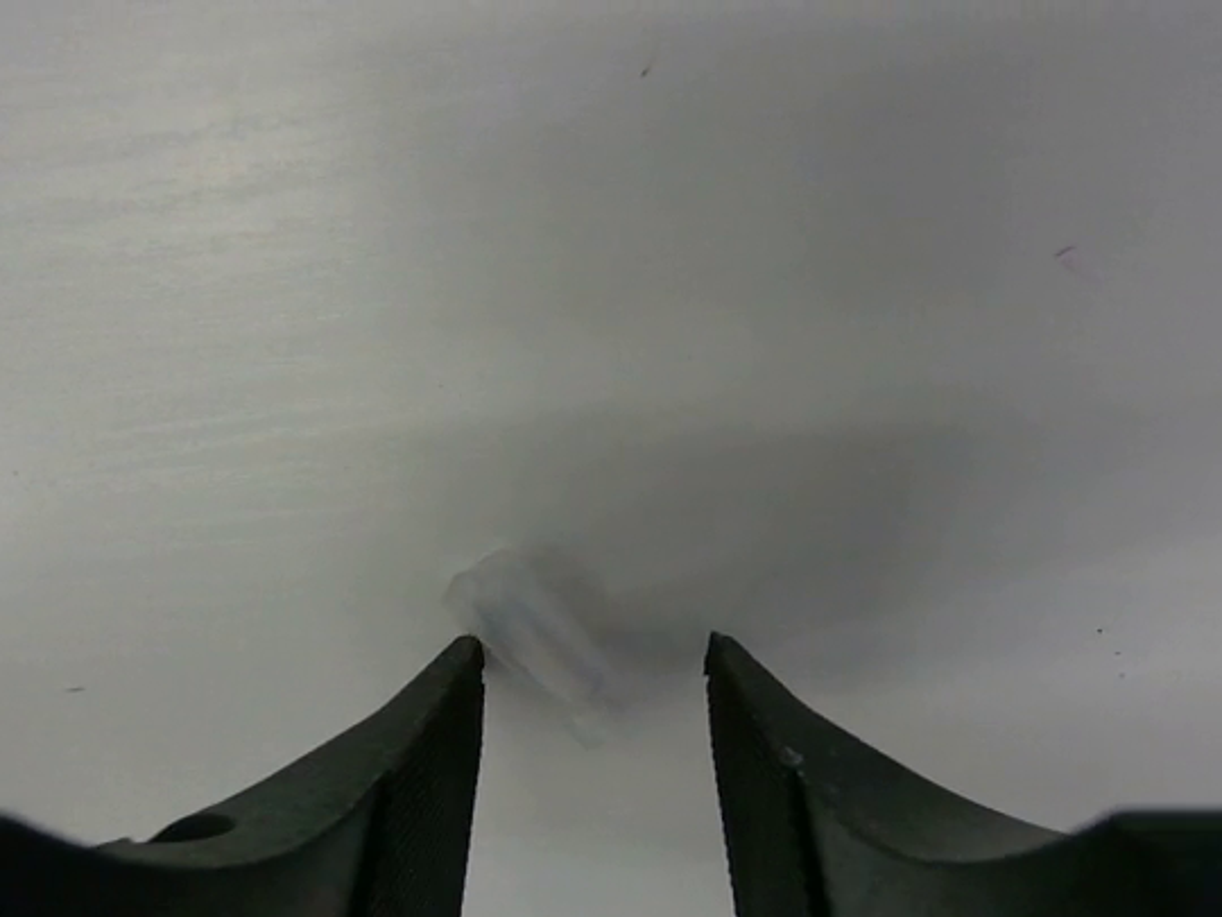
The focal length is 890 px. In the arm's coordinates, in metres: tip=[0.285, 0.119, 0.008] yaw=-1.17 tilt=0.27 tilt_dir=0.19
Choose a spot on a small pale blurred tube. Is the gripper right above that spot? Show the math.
Small pale blurred tube: pixel (544, 639)
Going straight down, the gripper lands at: (589, 651)
Error right in the image: about -0.008 m
Error up in the image: about 0.002 m
Image right, in the arm's axes = (cos(yaw), sin(yaw)) = (cos(-1.17), sin(-1.17)) = (0.390, -0.921)
Image up, in the arm's axes = (-sin(yaw), cos(yaw)) = (0.921, 0.390)
Move = error right * image right + error up * image up = -0.008 * (0.390, -0.921) + 0.002 * (0.921, 0.390) = (-0.001, 0.008) m
New position = tip + move = (0.285, 0.119) + (-0.001, 0.008) = (0.284, 0.127) m
Length of the move = sqrt((-0.001)^2 + 0.008^2) = 0.008 m
Lined up (within 0.02 m)? 0.008 < 0.02, so yes
